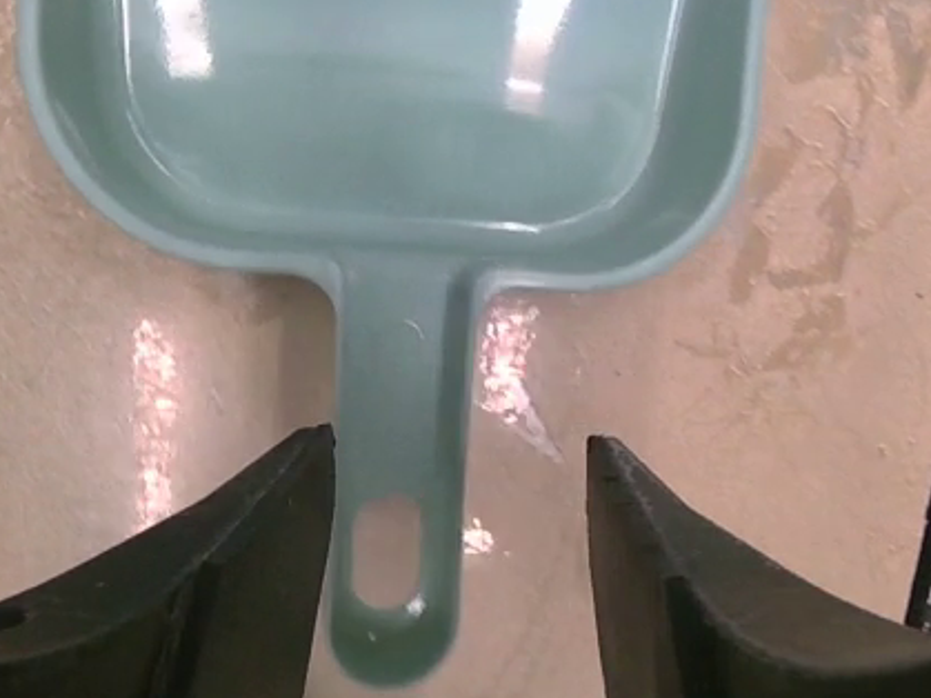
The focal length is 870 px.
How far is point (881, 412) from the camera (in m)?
0.23
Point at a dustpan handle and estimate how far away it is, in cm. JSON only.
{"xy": [405, 312], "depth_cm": 16.9}
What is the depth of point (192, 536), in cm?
9.6
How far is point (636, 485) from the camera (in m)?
0.12
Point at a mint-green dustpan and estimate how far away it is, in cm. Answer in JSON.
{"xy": [398, 36], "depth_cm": 18.5}
